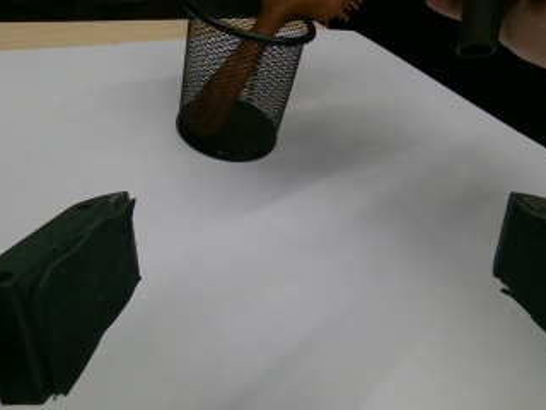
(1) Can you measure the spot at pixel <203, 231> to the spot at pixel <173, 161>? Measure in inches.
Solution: 2.7 inches
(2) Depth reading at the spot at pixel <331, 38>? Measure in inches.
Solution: 21.4 inches
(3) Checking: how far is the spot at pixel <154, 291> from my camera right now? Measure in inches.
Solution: 7.8 inches
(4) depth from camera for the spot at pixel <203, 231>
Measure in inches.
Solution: 9.2 inches
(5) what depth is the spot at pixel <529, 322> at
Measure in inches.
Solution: 9.6 inches
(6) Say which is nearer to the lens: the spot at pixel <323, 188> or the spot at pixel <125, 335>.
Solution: the spot at pixel <125, 335>
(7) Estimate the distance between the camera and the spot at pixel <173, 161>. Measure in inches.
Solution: 10.7 inches
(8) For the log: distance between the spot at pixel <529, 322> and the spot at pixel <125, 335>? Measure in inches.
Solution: 10.1 inches
